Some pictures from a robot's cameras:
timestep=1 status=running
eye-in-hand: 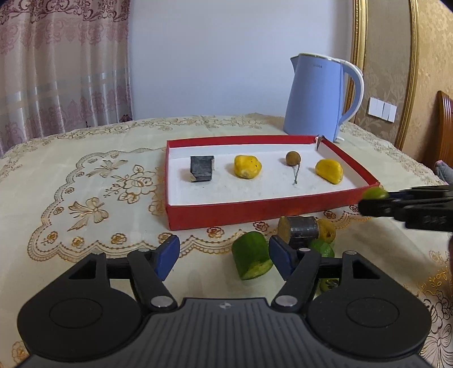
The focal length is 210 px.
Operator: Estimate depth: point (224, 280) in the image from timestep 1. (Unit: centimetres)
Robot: 17.6
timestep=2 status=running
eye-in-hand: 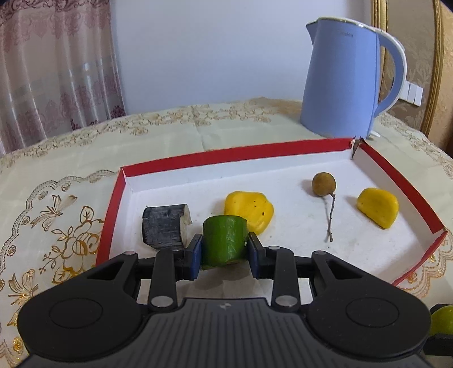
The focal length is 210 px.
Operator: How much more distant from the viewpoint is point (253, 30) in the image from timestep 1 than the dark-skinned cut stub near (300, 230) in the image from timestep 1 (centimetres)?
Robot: 66.7
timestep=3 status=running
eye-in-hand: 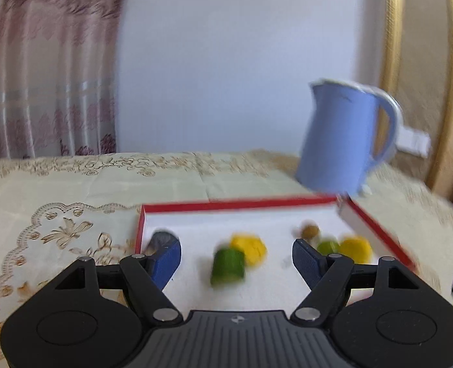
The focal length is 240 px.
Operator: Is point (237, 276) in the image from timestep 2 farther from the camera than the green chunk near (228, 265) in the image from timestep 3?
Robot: No
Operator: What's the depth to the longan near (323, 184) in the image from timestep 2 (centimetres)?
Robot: 20.8
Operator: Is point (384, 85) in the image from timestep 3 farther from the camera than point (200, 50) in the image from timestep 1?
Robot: No
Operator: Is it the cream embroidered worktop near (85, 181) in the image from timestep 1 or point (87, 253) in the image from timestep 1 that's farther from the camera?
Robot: cream embroidered worktop near (85, 181) in the image from timestep 1
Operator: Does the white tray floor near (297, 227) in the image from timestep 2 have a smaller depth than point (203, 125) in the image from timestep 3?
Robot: Yes
